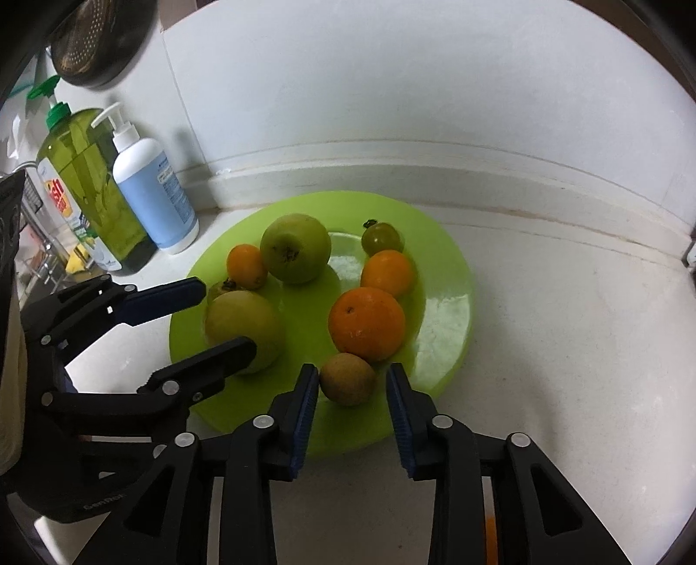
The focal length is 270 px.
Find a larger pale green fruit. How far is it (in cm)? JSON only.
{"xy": [296, 244], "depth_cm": 16.9}
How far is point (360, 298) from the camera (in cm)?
14.1
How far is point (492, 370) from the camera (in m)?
0.148
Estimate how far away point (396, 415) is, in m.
0.090
